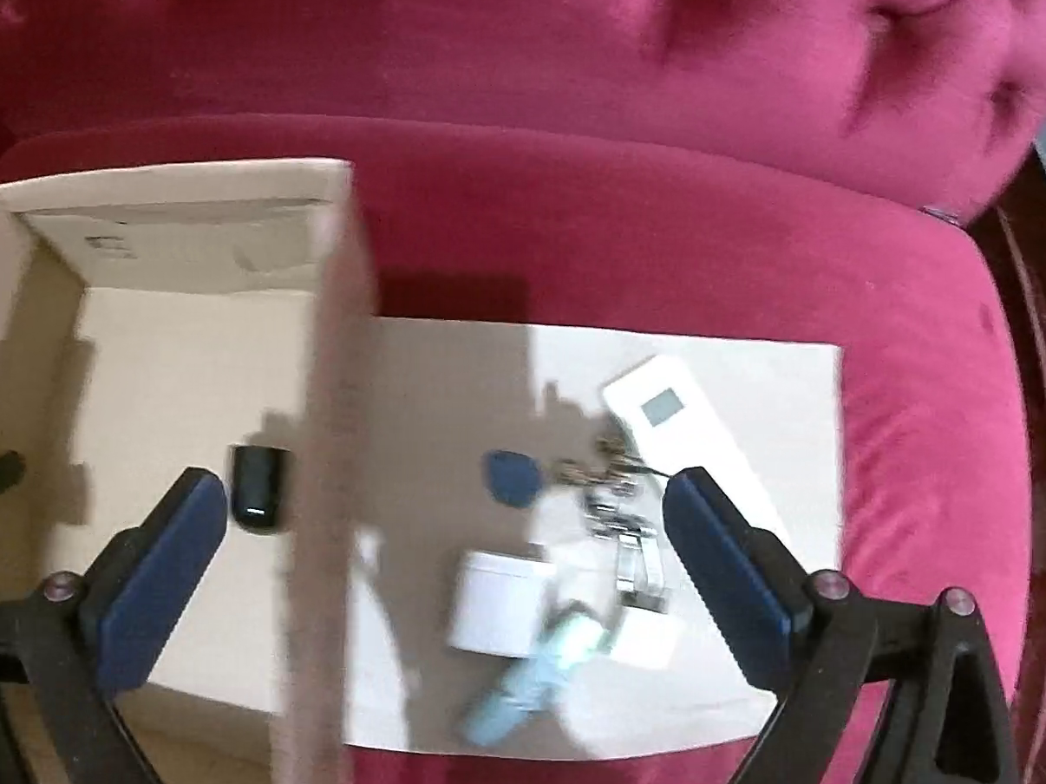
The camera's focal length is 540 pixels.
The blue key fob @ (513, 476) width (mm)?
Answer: 30 mm.
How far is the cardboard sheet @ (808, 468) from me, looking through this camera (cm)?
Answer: 26.6 cm.
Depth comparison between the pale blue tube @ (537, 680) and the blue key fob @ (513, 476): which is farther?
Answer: The blue key fob.
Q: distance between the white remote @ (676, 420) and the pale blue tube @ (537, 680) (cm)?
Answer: 15.5 cm.
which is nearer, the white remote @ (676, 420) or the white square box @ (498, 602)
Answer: The white square box.
